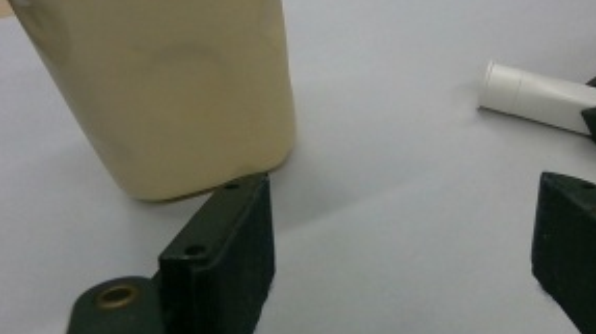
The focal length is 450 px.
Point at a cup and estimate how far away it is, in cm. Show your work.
Pixel: (150, 57)
Endpoints: (48, 69), (285, 36)
Size in pixels = sqrt((285 - 48)^2 + (69 - 36)^2) = 239 px
Actual size ≈ 8.1 cm
Depth = focal length * actual size / size in pixels = 450 * 8.1 / 239 = 15.3 cm
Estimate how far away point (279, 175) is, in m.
0.219
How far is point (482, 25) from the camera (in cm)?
32.5
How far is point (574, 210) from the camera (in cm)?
8.5
